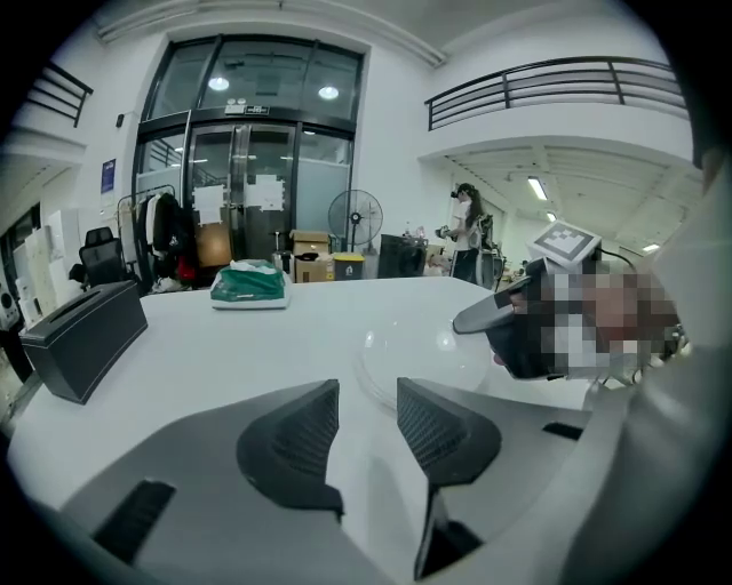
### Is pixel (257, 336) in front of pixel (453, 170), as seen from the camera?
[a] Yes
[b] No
a

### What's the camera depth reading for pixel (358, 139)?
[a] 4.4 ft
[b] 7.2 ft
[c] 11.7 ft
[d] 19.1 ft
b

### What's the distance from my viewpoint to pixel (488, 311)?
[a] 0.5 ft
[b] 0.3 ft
a

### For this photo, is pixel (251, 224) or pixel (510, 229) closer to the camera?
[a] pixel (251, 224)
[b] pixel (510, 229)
a

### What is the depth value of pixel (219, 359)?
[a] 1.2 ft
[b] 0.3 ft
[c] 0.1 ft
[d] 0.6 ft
d

